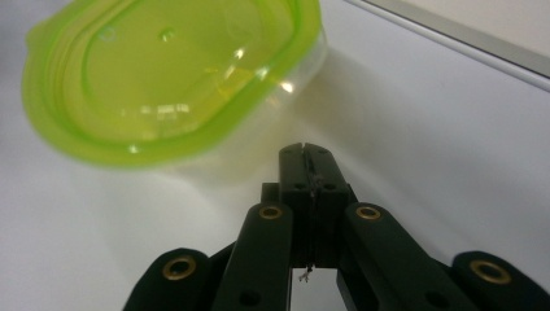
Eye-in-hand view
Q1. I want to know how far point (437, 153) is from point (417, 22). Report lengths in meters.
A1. 0.078 meters

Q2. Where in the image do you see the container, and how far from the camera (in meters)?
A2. (169, 78), 0.165 meters

